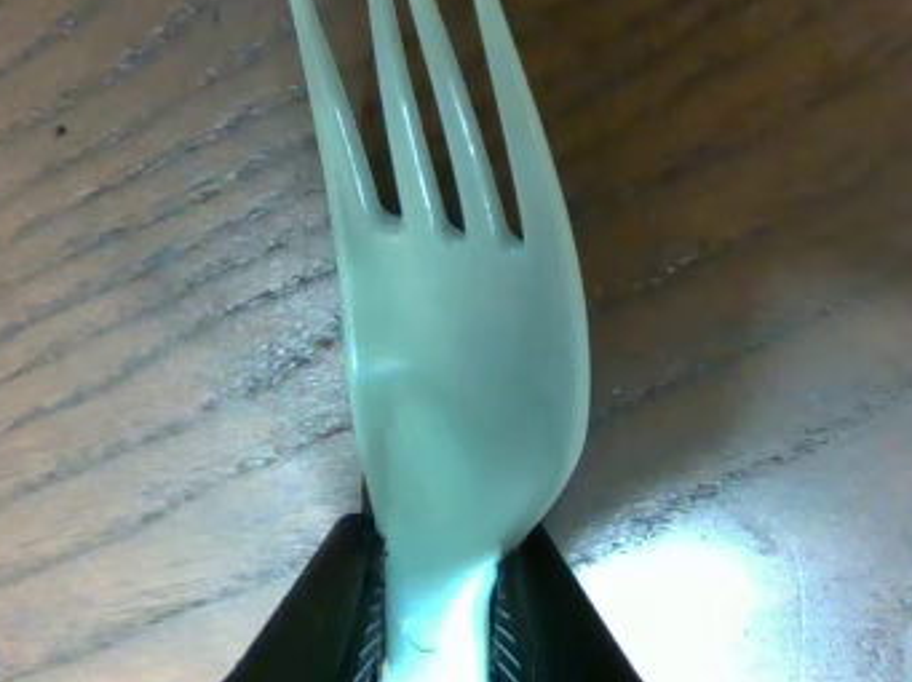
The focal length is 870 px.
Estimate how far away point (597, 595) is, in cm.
9.5
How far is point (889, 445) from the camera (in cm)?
8.3
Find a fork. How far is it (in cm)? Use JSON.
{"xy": [461, 295], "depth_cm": 8.3}
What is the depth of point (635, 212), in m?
0.08
